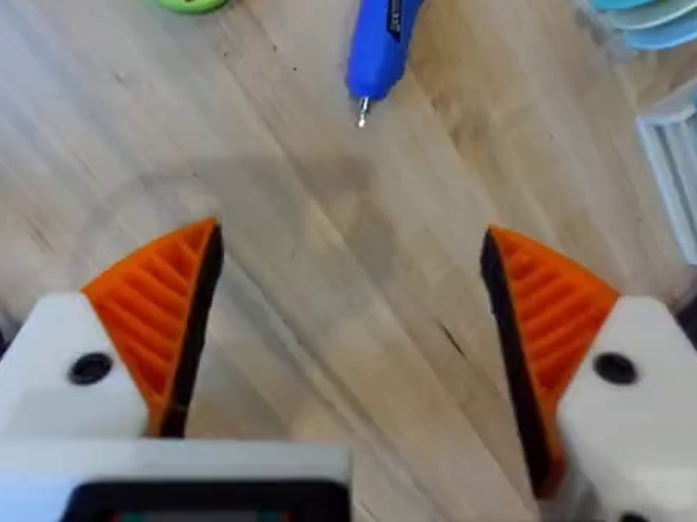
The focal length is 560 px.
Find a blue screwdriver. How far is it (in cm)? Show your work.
Pixel: (381, 33)
Opposite edges: (354, 41), (407, 50)
Span in the image = sqrt((407 - 354)**2 + (50 - 41)**2) = 54 px
Real span ~ 4.3 cm
Distance = focal length * real span / span in the image = 560 * 4.3 / 54 = 44.6 cm
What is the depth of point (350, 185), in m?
0.51
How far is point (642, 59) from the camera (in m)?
0.56
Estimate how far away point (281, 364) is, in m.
0.52
